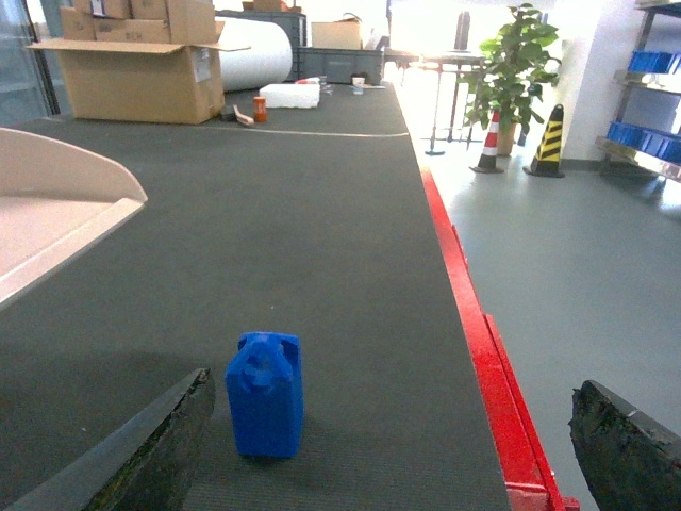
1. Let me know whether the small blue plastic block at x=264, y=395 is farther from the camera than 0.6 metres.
No
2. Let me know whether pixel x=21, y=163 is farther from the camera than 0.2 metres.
Yes
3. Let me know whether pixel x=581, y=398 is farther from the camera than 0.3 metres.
No
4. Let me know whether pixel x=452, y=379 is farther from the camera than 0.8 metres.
No
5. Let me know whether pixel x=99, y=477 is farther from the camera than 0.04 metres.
Yes
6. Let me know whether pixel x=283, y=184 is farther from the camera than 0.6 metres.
Yes
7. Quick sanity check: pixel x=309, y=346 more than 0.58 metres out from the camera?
No
